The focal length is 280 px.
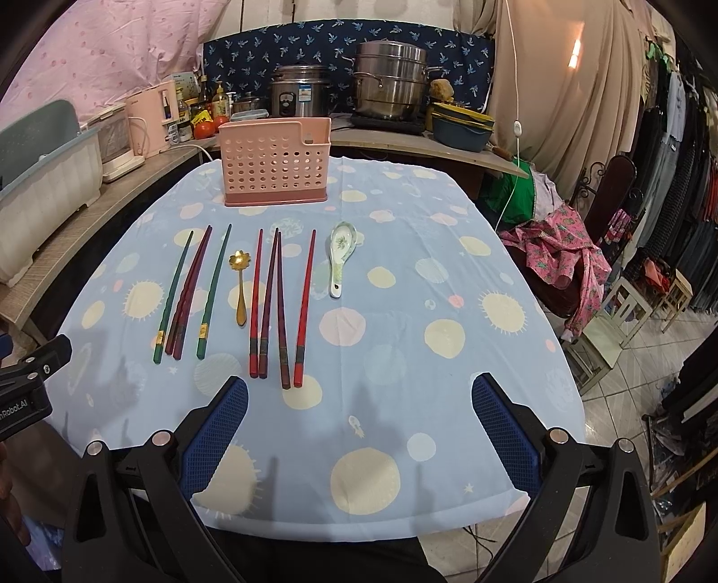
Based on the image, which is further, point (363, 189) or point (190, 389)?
point (363, 189)

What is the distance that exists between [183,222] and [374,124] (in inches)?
30.94

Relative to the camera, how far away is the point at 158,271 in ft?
1.010

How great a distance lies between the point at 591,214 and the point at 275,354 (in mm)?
1430

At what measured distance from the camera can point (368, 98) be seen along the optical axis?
2.707 feet

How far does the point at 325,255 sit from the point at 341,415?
21.3 cm

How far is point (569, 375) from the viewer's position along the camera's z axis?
0.257 meters

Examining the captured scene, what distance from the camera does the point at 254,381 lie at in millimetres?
226

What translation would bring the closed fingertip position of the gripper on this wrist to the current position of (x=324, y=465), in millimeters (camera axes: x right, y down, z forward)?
(-28, 86, 52)

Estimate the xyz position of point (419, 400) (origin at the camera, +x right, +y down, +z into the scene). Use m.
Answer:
(0.051, 0.086, 0.229)

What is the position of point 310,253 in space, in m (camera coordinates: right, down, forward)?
(-0.065, -0.062, 0.352)

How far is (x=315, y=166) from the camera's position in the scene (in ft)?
1.396

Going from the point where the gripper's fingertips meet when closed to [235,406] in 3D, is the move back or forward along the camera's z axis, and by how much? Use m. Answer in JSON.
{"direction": "back", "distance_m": 0.033}

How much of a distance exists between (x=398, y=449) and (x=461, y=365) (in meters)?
0.107

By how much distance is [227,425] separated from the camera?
0.088 meters

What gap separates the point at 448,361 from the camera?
260 millimetres

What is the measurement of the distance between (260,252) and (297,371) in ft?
0.615

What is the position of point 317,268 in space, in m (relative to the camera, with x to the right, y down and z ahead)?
(-0.053, -0.041, 0.339)

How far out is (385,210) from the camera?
1.513 feet

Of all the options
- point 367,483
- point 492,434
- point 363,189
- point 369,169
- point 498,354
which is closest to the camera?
point 492,434

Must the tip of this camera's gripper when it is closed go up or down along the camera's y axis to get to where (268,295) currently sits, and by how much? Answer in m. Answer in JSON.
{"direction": "up", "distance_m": 0.043}

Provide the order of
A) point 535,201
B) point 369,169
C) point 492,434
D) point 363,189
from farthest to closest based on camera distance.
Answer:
point 535,201 → point 369,169 → point 363,189 → point 492,434

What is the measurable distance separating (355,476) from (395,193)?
491mm

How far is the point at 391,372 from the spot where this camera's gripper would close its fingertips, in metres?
0.124

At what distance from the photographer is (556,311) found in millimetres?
820

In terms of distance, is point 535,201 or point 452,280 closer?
point 452,280

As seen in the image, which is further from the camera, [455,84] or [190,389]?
[455,84]
